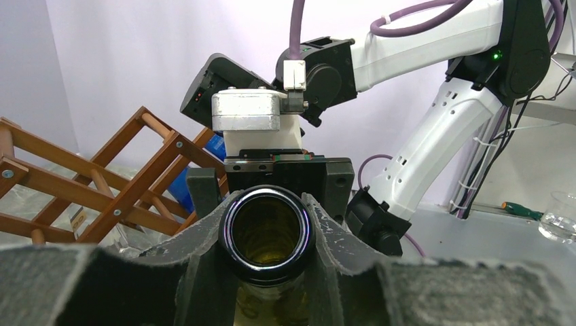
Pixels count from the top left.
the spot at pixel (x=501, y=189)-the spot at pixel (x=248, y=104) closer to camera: The spot at pixel (x=248, y=104).
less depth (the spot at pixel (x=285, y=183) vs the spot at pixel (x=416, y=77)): The spot at pixel (x=285, y=183).
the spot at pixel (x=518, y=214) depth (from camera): 73cm.
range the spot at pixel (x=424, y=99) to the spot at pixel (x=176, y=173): 54cm.
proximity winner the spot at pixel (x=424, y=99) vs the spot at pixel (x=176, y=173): The spot at pixel (x=176, y=173).
